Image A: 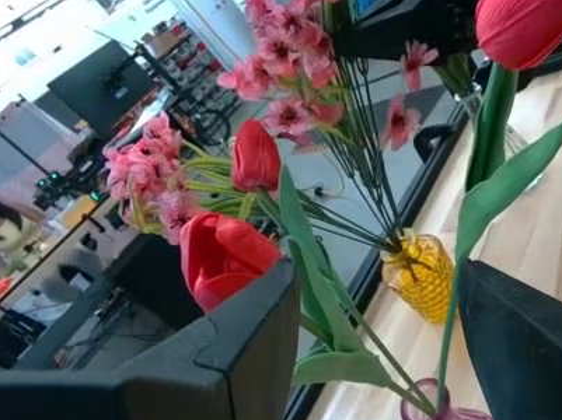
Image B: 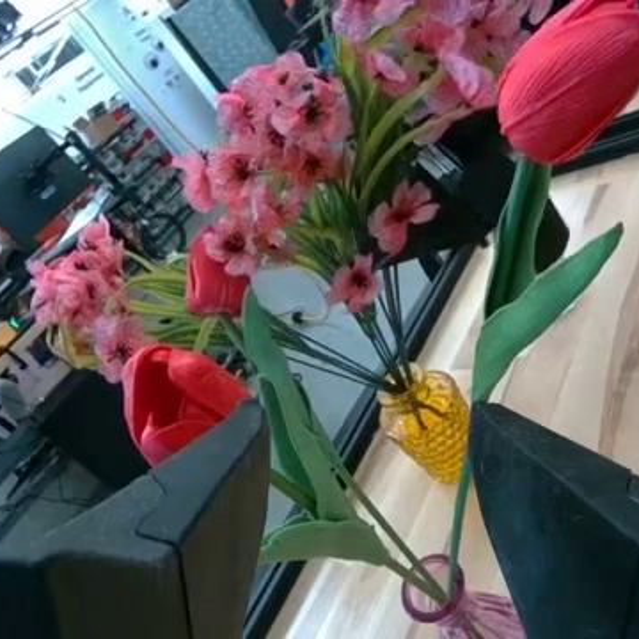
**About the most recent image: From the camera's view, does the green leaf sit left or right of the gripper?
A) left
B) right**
B

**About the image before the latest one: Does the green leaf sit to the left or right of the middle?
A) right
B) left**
A

